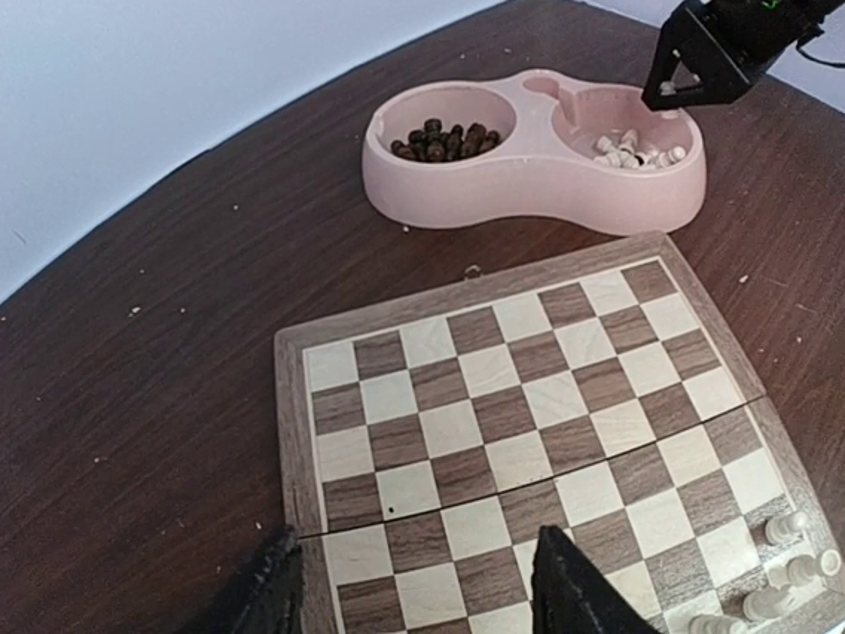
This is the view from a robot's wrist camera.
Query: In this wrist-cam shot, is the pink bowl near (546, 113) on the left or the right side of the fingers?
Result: Right.
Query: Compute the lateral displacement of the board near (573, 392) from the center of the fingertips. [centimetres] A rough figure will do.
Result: Right: 9 centimetres.
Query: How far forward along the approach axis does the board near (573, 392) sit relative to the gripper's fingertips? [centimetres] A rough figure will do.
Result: ~16 centimetres.
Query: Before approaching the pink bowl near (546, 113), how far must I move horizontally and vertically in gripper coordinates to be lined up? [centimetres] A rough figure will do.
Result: Right: 11 centimetres, up: 6 centimetres.
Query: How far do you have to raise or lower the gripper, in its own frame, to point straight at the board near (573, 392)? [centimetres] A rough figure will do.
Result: Down: 8 centimetres.
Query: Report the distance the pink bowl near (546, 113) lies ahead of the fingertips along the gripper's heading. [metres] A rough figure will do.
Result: ~0.36 metres.
